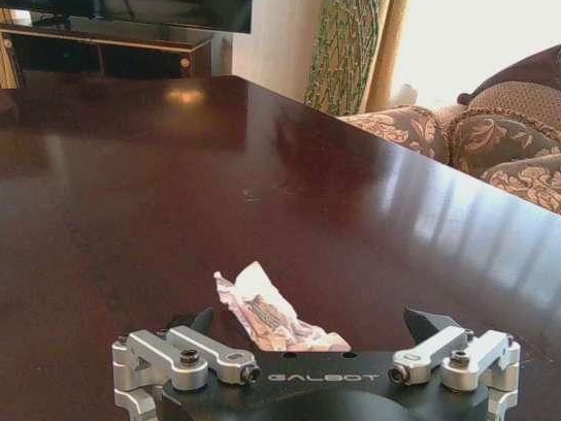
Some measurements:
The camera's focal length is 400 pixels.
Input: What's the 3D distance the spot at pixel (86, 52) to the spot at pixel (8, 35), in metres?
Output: ~0.36 metres.
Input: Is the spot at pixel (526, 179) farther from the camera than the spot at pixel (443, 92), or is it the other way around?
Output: The spot at pixel (443, 92).
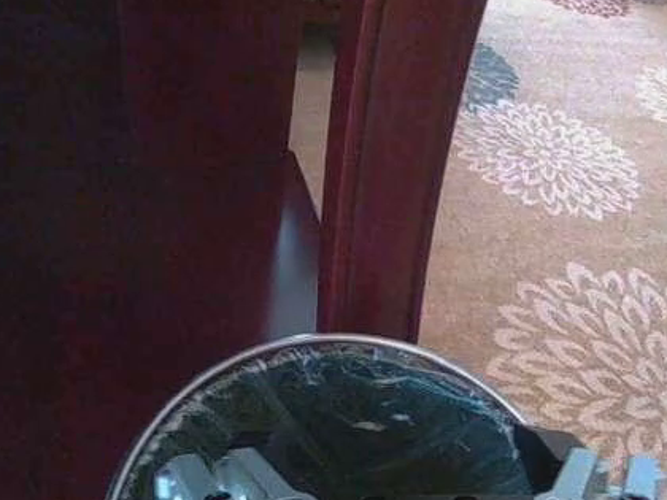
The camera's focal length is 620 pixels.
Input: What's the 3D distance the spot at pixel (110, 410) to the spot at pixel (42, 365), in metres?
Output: ~0.08 metres.
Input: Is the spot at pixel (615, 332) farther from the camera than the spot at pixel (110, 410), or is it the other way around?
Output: The spot at pixel (615, 332).
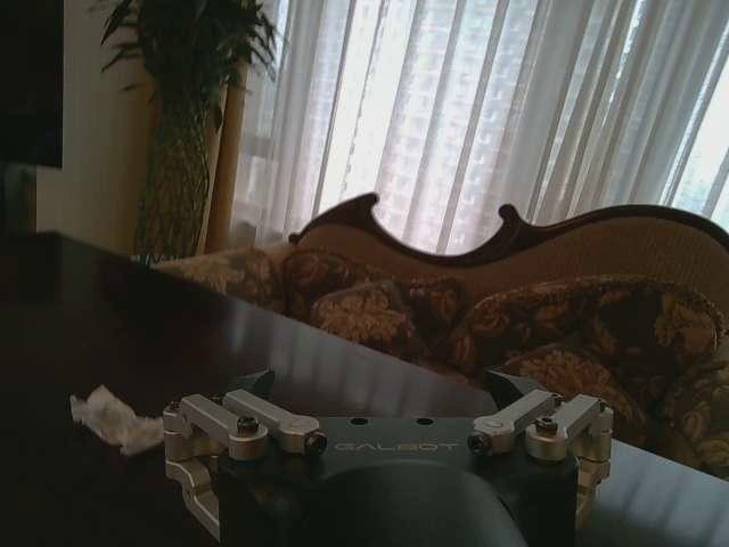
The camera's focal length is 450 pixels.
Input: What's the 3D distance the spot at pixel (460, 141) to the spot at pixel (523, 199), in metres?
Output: ~0.43 metres.
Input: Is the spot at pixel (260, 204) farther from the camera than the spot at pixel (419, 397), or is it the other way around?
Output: The spot at pixel (260, 204).
